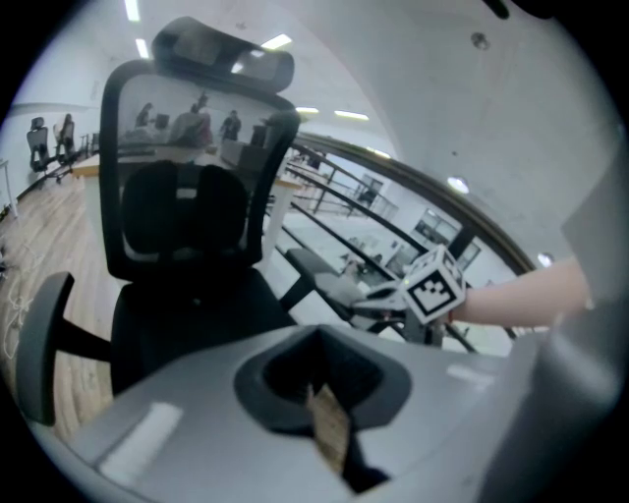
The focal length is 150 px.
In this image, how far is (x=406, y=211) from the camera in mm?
4357

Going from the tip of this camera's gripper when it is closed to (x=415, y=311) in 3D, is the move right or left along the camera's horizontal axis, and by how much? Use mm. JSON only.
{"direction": "right", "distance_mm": 127}

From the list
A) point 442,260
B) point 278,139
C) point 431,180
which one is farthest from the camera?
point 431,180

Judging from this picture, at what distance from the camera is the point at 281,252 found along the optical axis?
1.016 m

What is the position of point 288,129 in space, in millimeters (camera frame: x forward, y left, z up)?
(356, 82, 361)

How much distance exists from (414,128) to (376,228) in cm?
273.8

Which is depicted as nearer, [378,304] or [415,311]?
[415,311]

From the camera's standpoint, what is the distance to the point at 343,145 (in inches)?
22.66

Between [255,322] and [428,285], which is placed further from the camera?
[255,322]

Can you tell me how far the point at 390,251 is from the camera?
4534 mm

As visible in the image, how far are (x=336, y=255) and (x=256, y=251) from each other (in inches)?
128.14

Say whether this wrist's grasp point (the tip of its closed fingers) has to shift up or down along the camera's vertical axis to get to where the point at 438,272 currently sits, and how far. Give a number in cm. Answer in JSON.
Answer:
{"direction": "up", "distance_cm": 2.7}

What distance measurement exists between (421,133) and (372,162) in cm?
339.2

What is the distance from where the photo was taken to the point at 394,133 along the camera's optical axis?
7.728 ft

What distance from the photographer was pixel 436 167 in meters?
3.411

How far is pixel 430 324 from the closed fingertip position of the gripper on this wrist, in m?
0.211

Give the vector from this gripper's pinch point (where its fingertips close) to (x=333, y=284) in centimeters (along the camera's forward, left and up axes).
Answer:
(21.0, -3.1, -2.0)

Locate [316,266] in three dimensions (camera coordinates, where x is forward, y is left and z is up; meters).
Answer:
(0.376, -0.002, -0.040)

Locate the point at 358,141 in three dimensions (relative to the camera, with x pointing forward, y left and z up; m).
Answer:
(3.953, -1.334, 3.486)

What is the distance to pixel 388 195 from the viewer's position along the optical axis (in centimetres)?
455.0

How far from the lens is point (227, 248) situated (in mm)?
405

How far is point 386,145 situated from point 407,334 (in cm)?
498.7

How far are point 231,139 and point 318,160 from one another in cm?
163.9

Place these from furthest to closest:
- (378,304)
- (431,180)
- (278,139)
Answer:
(431,180) > (278,139) > (378,304)

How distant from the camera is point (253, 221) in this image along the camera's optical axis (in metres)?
0.416

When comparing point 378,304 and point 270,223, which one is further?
point 270,223

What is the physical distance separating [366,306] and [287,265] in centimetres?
80.2
